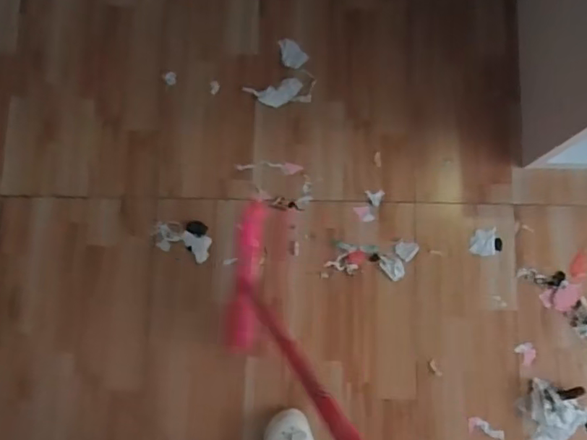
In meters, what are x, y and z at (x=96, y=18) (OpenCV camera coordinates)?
(-0.476, -0.487, 1.310)

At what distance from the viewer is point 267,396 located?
117.5 cm

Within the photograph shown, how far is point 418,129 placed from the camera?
1.249 meters

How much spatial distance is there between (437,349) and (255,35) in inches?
32.73

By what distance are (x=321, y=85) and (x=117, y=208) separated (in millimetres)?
552

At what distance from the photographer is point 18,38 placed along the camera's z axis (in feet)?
4.284

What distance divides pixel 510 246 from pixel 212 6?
89.2 centimetres

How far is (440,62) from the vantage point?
50.73 inches

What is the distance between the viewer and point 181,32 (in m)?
1.307

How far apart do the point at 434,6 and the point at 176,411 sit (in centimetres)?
111.9

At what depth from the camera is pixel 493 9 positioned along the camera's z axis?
1312 millimetres

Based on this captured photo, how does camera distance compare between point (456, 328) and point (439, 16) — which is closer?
point (456, 328)

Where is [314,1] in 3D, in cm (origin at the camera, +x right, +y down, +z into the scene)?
(4.9, -51.5, 127.8)

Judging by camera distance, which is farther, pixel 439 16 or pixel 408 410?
pixel 439 16

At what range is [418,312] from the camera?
1194mm

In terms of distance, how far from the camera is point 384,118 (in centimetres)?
125.9

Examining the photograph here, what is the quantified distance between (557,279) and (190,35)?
1.015 metres

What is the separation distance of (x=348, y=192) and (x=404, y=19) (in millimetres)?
452

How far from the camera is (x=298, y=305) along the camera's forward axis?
3.939 ft

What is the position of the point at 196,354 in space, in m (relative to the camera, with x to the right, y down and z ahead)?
(-0.214, 0.297, 1.193)
